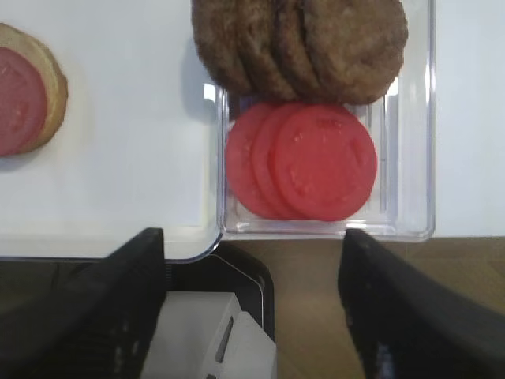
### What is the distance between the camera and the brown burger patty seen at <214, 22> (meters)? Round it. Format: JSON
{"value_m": 0.21}

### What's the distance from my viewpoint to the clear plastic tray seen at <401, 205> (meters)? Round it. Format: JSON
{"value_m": 0.28}

